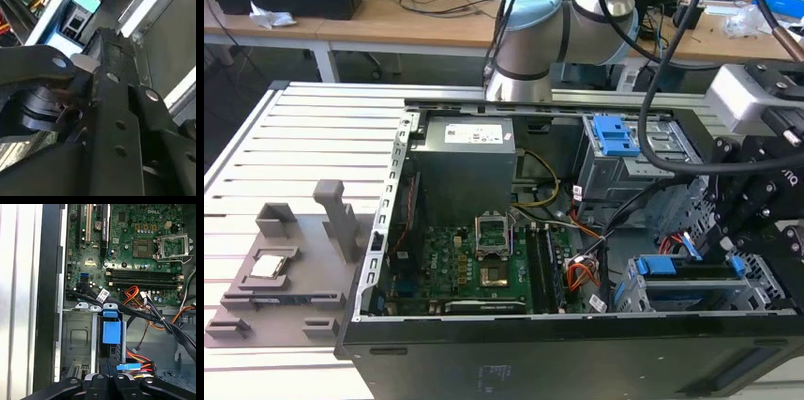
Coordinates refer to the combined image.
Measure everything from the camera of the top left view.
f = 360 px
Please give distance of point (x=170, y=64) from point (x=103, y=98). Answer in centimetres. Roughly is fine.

~17 centimetres

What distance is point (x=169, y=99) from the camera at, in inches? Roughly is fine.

8 inches from the camera.

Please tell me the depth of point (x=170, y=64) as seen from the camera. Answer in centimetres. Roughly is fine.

Somewhere near 27 centimetres.

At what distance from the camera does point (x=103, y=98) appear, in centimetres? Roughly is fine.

About 10 centimetres.

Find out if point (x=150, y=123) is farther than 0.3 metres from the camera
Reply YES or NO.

NO

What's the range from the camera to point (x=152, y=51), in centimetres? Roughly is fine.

Roughly 31 centimetres.

